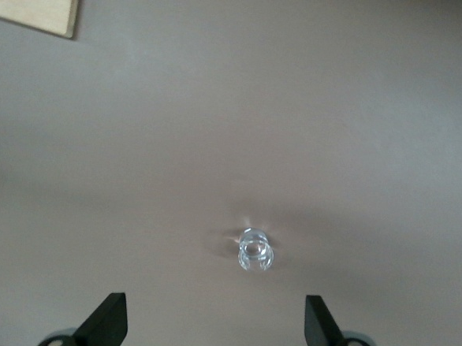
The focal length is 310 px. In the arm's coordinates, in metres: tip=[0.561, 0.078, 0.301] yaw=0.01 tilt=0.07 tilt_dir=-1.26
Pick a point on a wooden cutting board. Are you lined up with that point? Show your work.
Wooden cutting board: pixel (53, 16)
Where the gripper would land: (225, 193)
Gap right in the image: about -0.220 m
Gap up in the image: about 0.242 m
Image right, in the arm's axes = (cos(yaw), sin(yaw)) = (cos(0.01), sin(0.01)) = (1.000, 0.010)
Image up, in the arm's axes = (-sin(yaw), cos(yaw)) = (-0.010, 1.000)
Move = gap right * image right + gap up * image up = -0.220 * (1.000, 0.010) + 0.242 * (-0.010, 1.000) = (-0.222, 0.240) m
New position = tip + move = (0.561, 0.078) + (-0.222, 0.240) = (0.339, 0.318) m
Distance to move = sqrt((-0.222)^2 + 0.240^2) = 0.327 m
Lined up (within 0.02 m)? 0.327 >= 0.02, so no
